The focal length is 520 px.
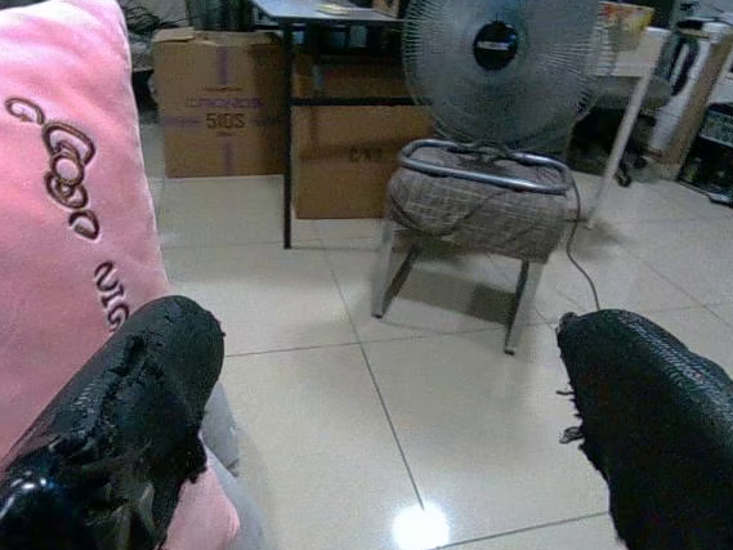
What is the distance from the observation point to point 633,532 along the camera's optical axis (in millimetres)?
82

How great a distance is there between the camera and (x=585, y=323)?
0.095 meters

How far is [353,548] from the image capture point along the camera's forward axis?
2.993ft

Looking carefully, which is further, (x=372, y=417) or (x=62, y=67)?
(x=372, y=417)

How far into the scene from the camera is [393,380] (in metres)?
1.249

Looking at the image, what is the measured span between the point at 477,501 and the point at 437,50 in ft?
3.162

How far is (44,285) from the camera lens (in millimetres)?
229

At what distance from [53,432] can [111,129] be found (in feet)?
0.786

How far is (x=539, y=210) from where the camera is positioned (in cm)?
115.4

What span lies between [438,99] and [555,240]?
43.5cm

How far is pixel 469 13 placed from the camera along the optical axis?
3.755 ft

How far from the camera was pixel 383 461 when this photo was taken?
3.475 ft

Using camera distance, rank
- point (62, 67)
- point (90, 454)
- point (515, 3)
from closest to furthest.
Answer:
1. point (90, 454)
2. point (62, 67)
3. point (515, 3)

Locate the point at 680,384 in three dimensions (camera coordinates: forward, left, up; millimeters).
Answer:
(74, -43, -15)

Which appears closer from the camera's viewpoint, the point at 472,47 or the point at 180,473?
the point at 180,473

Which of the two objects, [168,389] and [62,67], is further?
[62,67]

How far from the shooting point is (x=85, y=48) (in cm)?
25.5

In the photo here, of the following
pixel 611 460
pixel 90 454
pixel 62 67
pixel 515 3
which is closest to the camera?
pixel 90 454

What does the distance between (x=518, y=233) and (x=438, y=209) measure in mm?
184

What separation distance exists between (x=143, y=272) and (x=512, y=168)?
1.173 metres

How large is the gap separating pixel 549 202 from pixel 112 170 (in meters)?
1.051

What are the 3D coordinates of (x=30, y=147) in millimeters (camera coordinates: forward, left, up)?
(230, 150, 57)

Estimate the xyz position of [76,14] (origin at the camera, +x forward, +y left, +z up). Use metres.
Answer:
(0.258, 0.145, 0.130)
